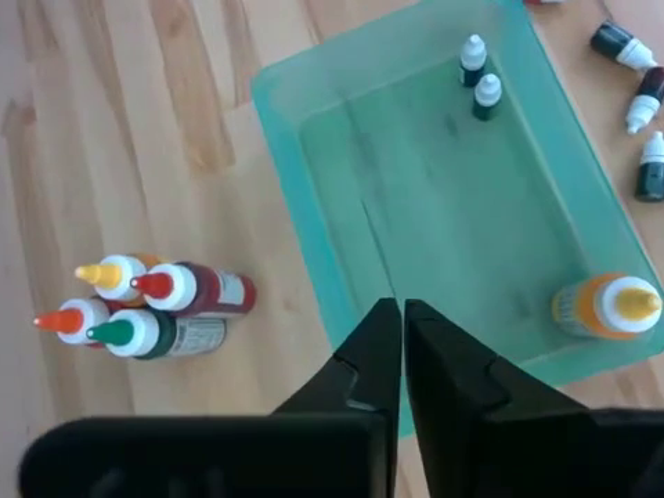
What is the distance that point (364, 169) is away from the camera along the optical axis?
1.157 feet

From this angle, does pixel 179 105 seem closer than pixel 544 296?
No

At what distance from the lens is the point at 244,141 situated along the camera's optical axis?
38.3 cm

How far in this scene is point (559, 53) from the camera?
0.329m

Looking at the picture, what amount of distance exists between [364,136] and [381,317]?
28.5 cm

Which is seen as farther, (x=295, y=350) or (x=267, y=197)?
(x=267, y=197)

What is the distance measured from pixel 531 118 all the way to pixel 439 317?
0.945ft

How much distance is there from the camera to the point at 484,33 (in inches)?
12.88

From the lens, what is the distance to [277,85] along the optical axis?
0.323m

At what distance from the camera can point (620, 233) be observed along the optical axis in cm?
28.6

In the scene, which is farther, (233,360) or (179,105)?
(179,105)

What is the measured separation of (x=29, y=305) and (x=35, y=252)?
0.046 metres

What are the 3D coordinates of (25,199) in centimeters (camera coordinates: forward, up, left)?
(42.7, 4.4, 27.7)

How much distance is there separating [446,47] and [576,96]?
0.104 metres

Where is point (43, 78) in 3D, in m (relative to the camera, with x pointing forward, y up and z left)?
(0.446, 0.163, 0.273)

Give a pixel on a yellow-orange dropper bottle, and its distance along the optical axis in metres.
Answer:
(606, 305), 0.210 metres

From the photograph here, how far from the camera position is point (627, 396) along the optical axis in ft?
0.924

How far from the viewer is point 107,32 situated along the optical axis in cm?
43.8
